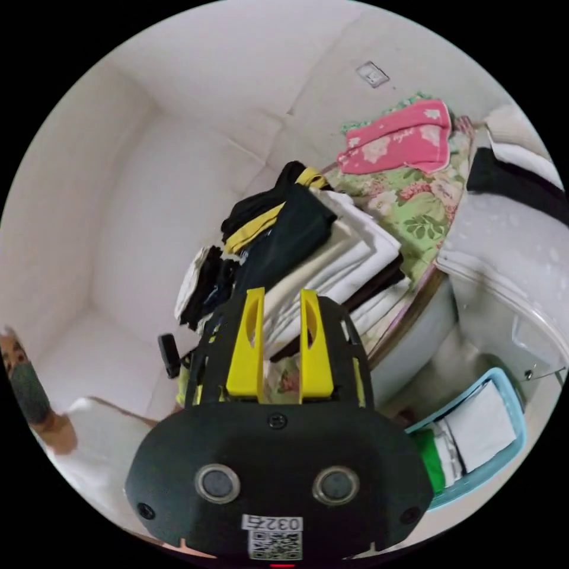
please estimate depth for point 405,298
In inches, please. -> 10.6 inches
Which is further into the scene, point 349,305 or point 336,339? -> point 349,305
Which is nearer in depth, point 195,234 or point 231,350? -> point 231,350
Depth reading at point 288,326 (inches)? -> 11.4 inches
